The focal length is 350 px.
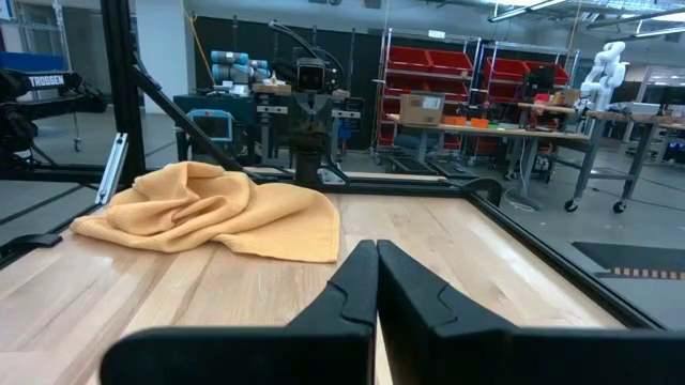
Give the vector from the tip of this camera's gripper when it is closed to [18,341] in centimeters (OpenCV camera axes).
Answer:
(-30.0, 11.2, 19.8)

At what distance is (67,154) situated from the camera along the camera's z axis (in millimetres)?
3353

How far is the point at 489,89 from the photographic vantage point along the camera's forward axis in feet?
14.513

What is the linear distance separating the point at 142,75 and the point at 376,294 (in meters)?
0.744

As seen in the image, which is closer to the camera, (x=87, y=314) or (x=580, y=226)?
(x=87, y=314)

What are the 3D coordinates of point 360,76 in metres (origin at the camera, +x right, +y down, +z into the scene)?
(0.198, -1.510, 4.422)

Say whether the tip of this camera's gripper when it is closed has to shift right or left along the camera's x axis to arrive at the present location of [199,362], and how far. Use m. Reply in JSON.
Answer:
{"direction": "left", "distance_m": 0.026}

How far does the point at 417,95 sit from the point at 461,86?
5.297 ft

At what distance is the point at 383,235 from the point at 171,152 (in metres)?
3.952

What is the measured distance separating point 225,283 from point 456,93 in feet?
13.969

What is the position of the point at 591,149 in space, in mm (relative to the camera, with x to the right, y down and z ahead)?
(2280, -425, 3186)

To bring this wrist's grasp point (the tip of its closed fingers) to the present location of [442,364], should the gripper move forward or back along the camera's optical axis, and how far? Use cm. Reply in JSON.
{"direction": "back", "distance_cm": 5.5}

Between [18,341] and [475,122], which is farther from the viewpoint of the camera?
[475,122]

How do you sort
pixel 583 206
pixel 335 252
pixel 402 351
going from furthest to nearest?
pixel 583 206
pixel 335 252
pixel 402 351

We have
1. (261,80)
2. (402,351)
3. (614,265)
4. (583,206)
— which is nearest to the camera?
(402,351)

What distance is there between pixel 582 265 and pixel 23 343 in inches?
108.91

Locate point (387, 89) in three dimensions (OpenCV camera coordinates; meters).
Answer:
(0.522, -1.274, 4.185)

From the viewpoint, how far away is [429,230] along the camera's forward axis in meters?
0.612

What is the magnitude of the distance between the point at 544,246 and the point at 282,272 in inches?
16.07

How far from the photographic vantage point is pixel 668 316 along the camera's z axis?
72.40 inches

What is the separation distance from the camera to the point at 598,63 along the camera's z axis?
306.5 cm

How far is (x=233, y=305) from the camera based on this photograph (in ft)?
1.236

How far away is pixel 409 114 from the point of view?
2.920 metres

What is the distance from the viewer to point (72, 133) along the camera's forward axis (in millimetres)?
4078

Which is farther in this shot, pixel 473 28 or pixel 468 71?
pixel 473 28

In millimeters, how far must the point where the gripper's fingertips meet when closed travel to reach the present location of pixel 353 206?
586

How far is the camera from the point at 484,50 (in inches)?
179.64
